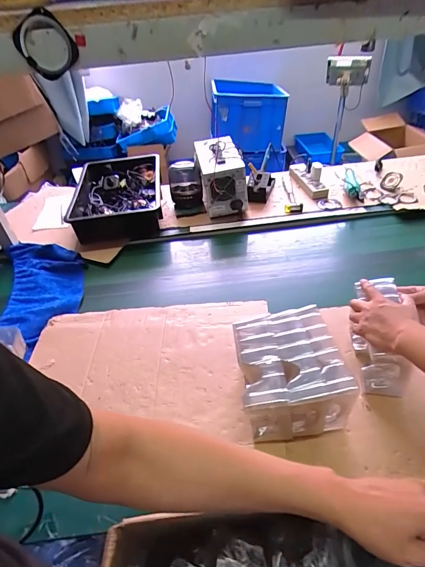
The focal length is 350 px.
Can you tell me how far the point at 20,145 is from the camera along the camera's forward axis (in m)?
1.73

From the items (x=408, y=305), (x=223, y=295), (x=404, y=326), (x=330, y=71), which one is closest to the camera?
(x=404, y=326)

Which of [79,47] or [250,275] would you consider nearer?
[79,47]

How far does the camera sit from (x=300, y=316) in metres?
0.60

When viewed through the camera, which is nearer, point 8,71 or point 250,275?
point 8,71

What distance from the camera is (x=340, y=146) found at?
2072 mm

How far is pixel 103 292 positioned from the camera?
2.921ft

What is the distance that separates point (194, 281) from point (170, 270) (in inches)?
3.02

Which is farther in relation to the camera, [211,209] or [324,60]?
[324,60]

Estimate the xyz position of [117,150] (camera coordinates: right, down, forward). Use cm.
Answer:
(-52.8, -73.7, 198.5)

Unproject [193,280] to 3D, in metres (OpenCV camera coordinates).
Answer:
(-0.048, -0.008, 0.894)

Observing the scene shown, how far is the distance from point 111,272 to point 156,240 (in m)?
0.16

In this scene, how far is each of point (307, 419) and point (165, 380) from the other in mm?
278

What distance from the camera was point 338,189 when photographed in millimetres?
1057

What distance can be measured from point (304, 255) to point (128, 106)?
1415 millimetres

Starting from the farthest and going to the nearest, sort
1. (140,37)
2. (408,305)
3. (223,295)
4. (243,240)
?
1. (243,240)
2. (223,295)
3. (408,305)
4. (140,37)

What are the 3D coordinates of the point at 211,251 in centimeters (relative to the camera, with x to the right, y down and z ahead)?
(-0.3, -8.8, 99.4)

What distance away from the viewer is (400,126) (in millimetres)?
1936

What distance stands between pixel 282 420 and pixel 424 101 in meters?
1.95

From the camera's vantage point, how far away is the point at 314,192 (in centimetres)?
105.9

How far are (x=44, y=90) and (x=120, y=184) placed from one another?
0.93m

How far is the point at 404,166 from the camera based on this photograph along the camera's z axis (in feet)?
3.66

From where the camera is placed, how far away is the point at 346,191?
1024 millimetres
